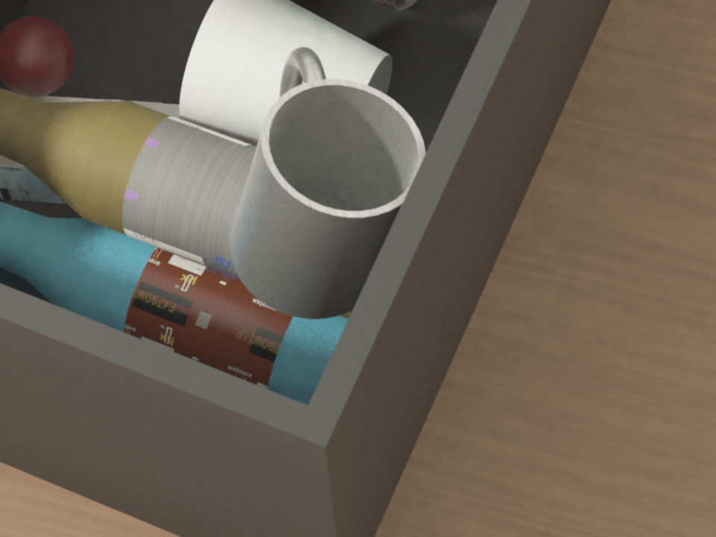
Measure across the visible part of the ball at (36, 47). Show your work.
Real size ≈ 3.9 cm
Edges: (36, 16), (36, 95)
Size in the image = 95 − 16 = 79 px
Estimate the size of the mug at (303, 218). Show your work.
Real size ≈ 10.4 cm
Edges: (264, 303), (365, 85)
Size in the image = √((365 − 264)² + (303 − 85)²) = 240 px
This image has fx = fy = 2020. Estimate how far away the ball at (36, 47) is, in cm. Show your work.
Depth = focal length × real size / size in the image = 2020 × 3.9 / 79 = 99.7 cm
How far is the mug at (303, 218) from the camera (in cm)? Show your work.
Depth = focal length × real size / size in the image = 2020 × 10.4 / 240 = 87.5 cm
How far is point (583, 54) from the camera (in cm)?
104.9
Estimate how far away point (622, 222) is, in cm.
102.2
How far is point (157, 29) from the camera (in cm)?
107.3
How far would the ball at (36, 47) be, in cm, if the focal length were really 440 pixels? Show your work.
Depth = focal length × real size / size in the image = 440 × 3.9 / 79 = 21.7 cm
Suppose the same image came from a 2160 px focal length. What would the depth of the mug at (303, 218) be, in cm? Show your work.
Depth = focal length × real size / size in the image = 2160 × 10.4 / 240 = 93.6 cm
